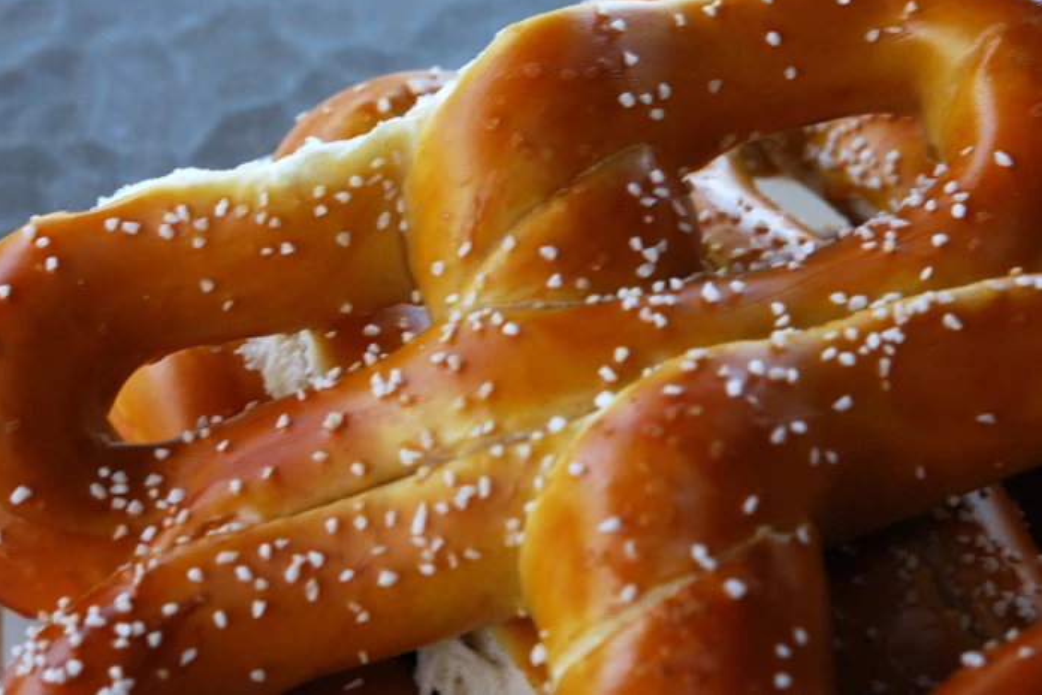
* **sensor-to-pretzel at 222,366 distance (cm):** 26.0
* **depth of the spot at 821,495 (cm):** 21.4
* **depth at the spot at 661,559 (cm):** 20.6
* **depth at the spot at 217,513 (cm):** 22.5
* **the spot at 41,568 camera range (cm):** 22.7
